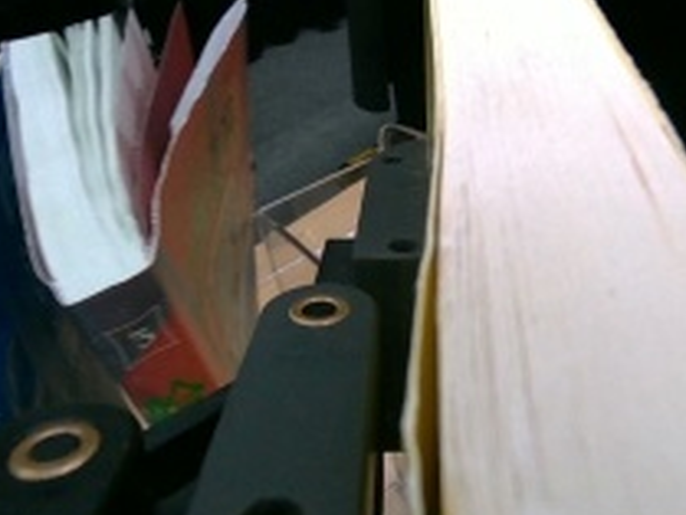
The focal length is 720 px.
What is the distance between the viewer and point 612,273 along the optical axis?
0.234 feet

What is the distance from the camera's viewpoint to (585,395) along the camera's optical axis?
0.062 m

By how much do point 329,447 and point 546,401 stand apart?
0.063 ft

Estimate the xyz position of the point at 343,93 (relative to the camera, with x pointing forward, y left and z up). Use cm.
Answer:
(223.7, -0.6, 51.7)

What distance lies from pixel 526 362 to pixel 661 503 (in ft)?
0.055

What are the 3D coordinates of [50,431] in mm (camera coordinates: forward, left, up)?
(72, 27, -16)

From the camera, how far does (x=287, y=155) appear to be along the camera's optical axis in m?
1.992

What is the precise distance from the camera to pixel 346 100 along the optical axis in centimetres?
220.5

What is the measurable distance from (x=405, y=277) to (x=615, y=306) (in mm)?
29

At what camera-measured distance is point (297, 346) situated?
0.251 feet

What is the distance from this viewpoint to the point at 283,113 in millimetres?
2197

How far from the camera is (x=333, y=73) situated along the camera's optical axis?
2.366 metres

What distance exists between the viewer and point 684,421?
5.8 centimetres

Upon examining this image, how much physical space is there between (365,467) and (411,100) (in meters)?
1.605

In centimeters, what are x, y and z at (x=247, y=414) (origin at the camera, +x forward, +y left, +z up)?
(6.8, 0.8, -1.4)

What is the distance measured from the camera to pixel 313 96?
2258mm

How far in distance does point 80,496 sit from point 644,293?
55 millimetres

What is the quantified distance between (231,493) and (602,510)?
29 mm
